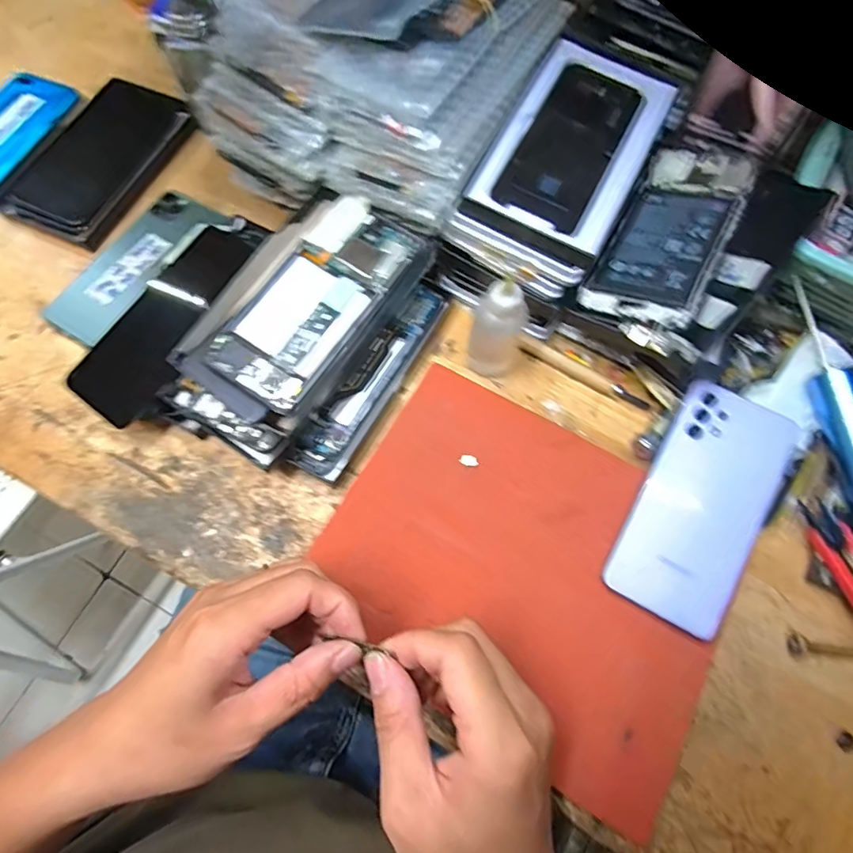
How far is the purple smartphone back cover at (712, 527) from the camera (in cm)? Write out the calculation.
Endpoints: (752, 402), (652, 614)
Physical size ≈ 15.3 cm
Apparent size = √((752 − 652)² + (614 − 402)²) = 234 px
Focal length ≈ 510 px
Distance from the camera = focal length × physical size / apparent size = 510 × 15.3 / 234 = 33.3 cm
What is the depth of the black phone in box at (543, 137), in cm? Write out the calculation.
Endpoints: (611, 59), (529, 230)
Physical size ≈ 13.4 cm
Apparent size = √((611 − 529)² + (230 − 59)²) = 190 px
Distance from the camera = focal length × physical size / apparent size = 510 × 13.4 / 190 = 36.0 cm
